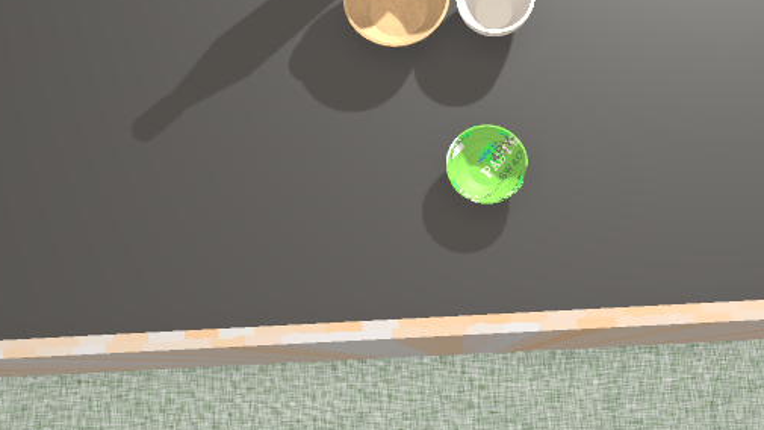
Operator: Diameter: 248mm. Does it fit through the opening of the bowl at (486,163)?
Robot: Nope.
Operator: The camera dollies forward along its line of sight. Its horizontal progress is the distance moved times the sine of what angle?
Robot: 12 degrees.
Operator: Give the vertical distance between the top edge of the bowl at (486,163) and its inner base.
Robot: 26mm.
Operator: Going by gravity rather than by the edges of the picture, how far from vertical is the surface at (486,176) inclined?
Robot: 89 degrees.
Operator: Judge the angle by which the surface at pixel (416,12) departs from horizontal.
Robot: 1 degree.
